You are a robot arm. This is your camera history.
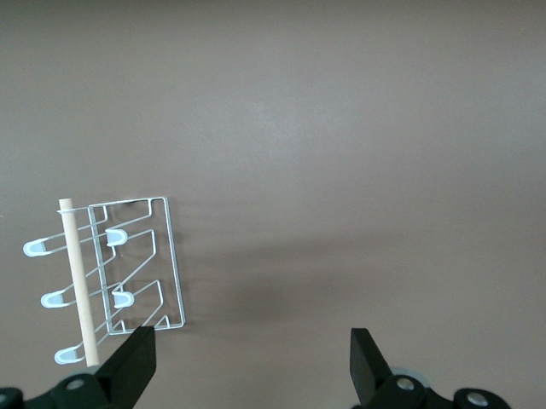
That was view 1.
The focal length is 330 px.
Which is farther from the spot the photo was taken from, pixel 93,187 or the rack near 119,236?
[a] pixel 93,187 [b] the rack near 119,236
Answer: [a]
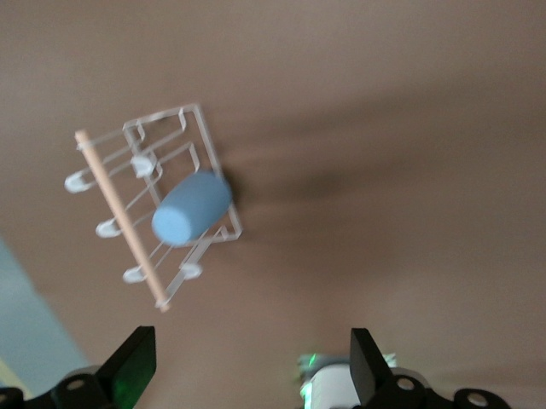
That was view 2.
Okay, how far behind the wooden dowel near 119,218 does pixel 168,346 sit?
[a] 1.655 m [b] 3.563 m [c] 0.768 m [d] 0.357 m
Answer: [d]
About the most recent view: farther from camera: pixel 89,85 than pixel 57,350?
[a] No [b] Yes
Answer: [a]
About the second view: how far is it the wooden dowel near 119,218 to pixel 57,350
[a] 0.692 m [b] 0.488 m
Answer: [a]
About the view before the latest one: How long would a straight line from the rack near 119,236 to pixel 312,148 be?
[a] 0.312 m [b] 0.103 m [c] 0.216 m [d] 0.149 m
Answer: [a]
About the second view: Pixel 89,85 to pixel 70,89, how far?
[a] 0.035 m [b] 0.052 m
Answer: [a]
